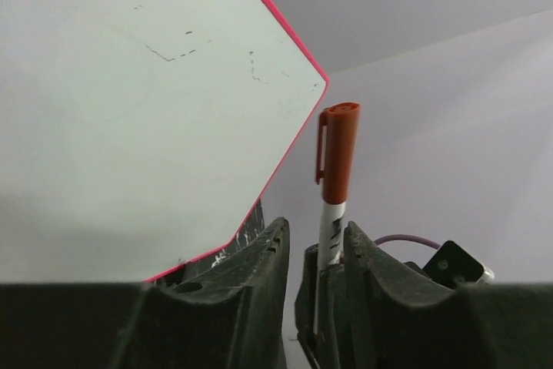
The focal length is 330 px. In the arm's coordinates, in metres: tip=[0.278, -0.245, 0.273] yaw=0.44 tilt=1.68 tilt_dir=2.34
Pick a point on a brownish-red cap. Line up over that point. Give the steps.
Brownish-red cap: pixel (338, 117)
Going straight down, the gripper lands at: (314, 227)
Gap right in the picture ≈ -0.047 m (measured parallel to the ground, though from here the point appears right of the landing spot)
Gap up in the picture ≈ -0.004 m
Picture right, in the arm's axes = (cos(yaw), sin(yaw)) = (cos(0.44), sin(0.44)) = (0.905, 0.426)
Picture up, in the arm's axes = (-sin(yaw), cos(yaw)) = (-0.426, 0.905)
Move = gap right × picture right + gap up × picture up = -0.047 × (0.905, 0.426) + (-0.004) × (-0.426, 0.905) = (-0.041, -0.024) m
Goal = tip + move = (0.278, -0.245) + (-0.041, -0.024) = (0.237, -0.269) m
Distance to move = √((-0.041)² + (-0.024)²) = 0.048 m
Lined up before moving (within 0.02 m)? 0.048 ≥ 0.02, so no
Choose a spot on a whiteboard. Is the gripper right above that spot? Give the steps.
Whiteboard: pixel (161, 92)
Going straight down, the gripper lands at: (314, 227)
Gap right in the picture ≈ -0.065 m
Gap up in the picture ≈ 0.092 m
Picture right, in the arm's axes = (cos(yaw), sin(yaw)) = (cos(0.44), sin(0.44)) = (0.905, 0.426)
Picture up, in the arm's axes = (-sin(yaw), cos(yaw)) = (-0.426, 0.905)
Move = gap right × picture right + gap up × picture up = -0.065 × (0.905, 0.426) + 0.092 × (-0.426, 0.905) = (-0.098, 0.056) m
Goal = tip + move = (0.278, -0.245) + (-0.098, 0.056) = (0.180, -0.189) m
Distance to move = √((-0.098)² + 0.056²) = 0.113 m
Lined up (within 0.02 m)? 0.113 ≥ 0.02, so no
